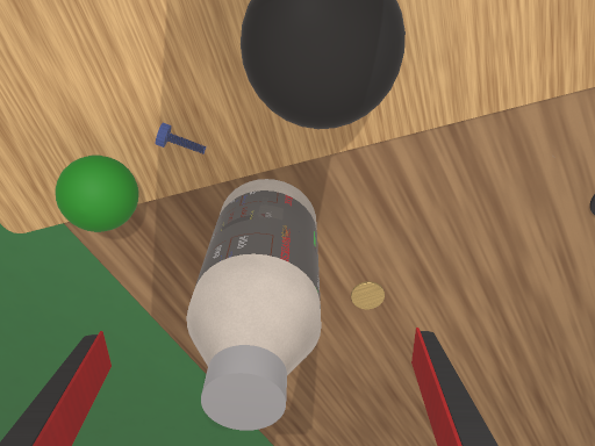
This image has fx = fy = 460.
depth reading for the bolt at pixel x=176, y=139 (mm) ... 237
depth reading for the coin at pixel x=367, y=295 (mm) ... 296
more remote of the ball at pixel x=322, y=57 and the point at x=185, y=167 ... point at x=185, y=167
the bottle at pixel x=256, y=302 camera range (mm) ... 176
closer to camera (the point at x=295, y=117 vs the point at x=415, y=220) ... point at x=295, y=117
